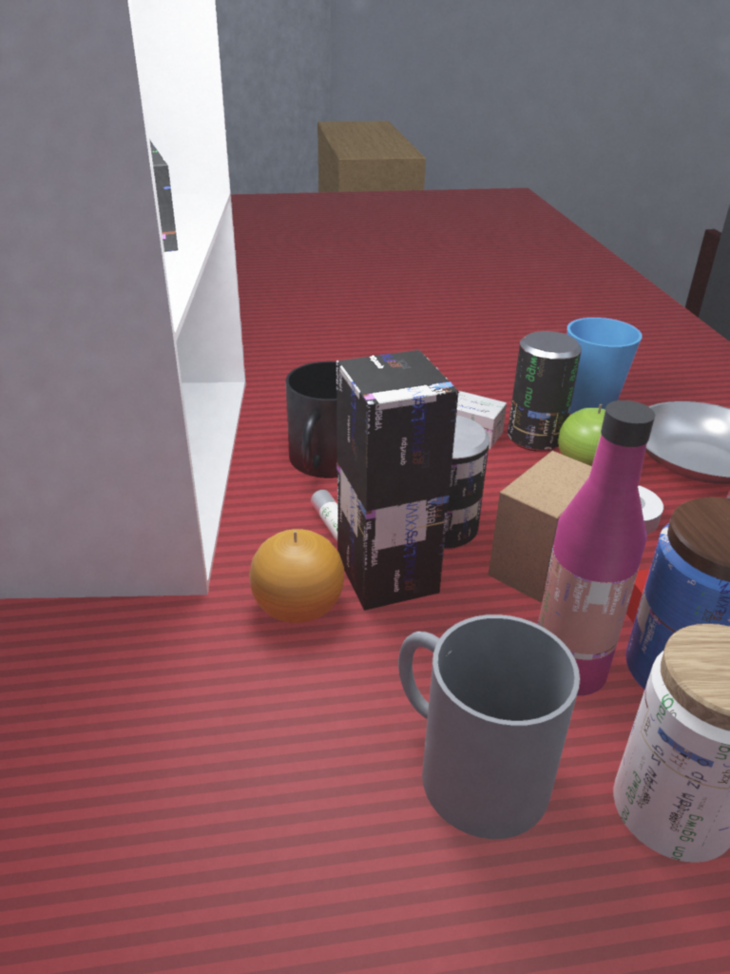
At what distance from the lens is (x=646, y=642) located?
0.574 metres

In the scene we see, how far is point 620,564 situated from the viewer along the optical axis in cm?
51.7

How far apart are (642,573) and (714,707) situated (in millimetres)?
256

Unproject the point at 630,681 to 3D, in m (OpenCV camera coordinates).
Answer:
(0.208, 0.152, 0.603)

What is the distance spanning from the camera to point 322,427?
2.606 feet

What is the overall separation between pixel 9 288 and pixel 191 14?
0.424 m

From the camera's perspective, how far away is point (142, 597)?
0.672 m

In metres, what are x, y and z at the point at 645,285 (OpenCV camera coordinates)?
(0.487, -0.348, 1.336)

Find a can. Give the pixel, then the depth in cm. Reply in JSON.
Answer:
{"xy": [543, 389], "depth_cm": 83.3}

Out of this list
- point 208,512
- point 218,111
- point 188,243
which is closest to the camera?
point 188,243

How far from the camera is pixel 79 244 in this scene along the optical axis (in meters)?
0.500

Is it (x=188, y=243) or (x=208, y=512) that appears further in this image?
(x=208, y=512)

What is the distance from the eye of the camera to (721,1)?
2968mm

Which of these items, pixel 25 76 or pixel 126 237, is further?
pixel 126 237

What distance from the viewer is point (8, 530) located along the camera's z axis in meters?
0.627

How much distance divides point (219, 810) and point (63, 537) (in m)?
0.262

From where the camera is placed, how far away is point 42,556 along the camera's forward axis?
64.4 cm

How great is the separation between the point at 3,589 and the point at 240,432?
1.087 feet
